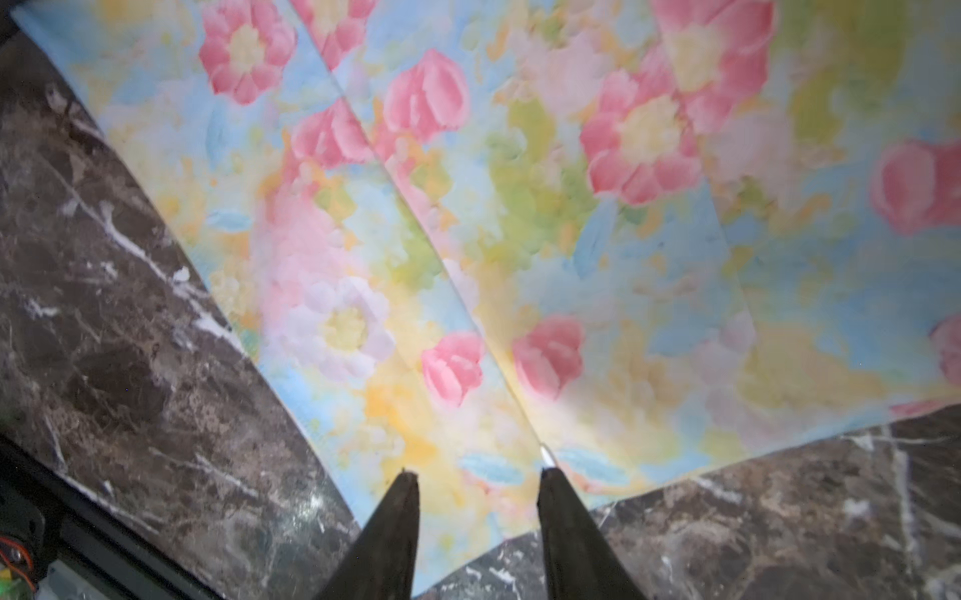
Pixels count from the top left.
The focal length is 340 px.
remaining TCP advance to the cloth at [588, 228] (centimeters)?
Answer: roughly 6.6 centimeters
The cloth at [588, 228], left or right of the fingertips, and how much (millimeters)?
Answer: 43 millimeters right
